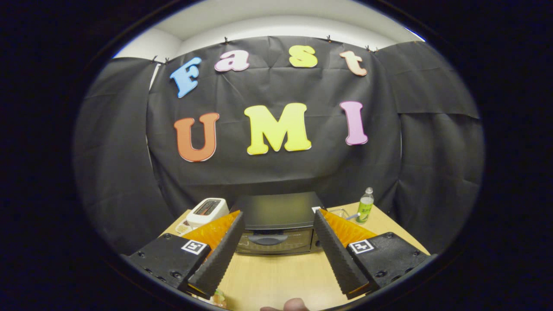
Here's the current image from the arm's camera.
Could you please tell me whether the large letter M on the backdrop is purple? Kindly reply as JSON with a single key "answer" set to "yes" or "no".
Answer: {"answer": "no"}
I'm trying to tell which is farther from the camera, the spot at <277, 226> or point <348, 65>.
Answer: point <348, 65>
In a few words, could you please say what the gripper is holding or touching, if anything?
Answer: Nothing; it's empty
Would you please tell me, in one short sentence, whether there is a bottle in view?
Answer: Yes, there is a clear bottle with a green label or contents on the right.
